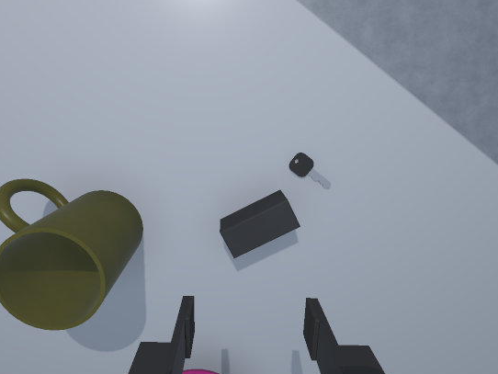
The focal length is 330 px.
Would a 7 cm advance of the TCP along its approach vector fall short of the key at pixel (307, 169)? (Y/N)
Y

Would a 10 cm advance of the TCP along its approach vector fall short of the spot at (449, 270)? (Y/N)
Y

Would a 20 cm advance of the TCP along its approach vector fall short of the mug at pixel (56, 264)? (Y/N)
N

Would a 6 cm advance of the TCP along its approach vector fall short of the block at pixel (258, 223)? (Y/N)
Y

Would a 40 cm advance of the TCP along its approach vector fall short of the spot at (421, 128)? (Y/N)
N

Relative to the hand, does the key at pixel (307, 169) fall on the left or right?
Right

